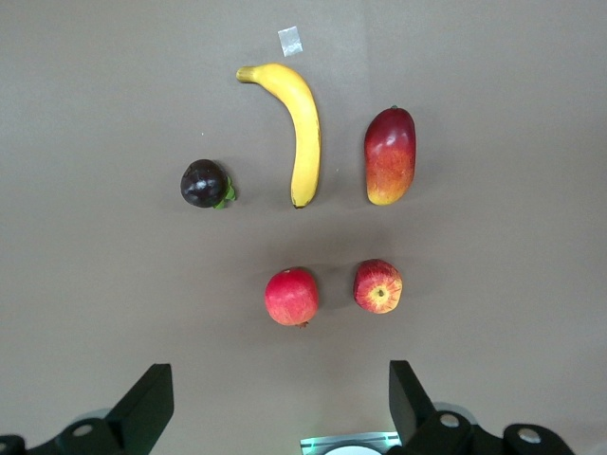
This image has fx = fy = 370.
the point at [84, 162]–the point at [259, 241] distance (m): 0.263
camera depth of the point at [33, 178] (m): 0.513
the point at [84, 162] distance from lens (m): 0.503
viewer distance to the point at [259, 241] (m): 0.536
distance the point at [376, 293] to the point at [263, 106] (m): 0.290
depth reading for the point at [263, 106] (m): 0.474
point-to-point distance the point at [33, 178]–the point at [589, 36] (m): 0.743
